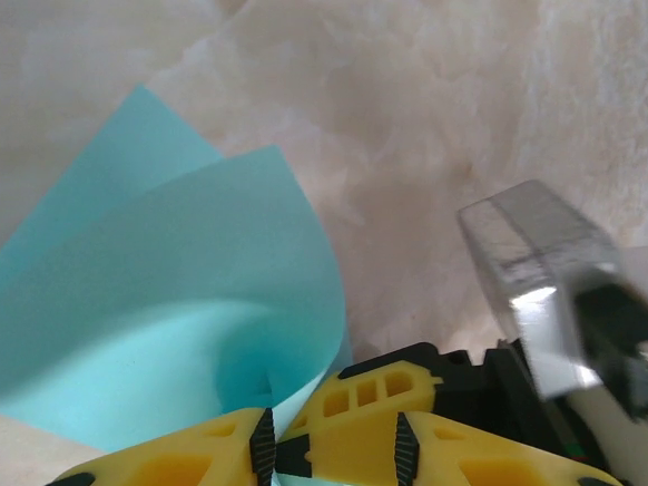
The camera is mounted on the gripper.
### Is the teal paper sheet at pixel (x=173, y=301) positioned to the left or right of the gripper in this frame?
Left.

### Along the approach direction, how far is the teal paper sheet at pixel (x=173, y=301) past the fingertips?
Approximately 4.4 centimetres.

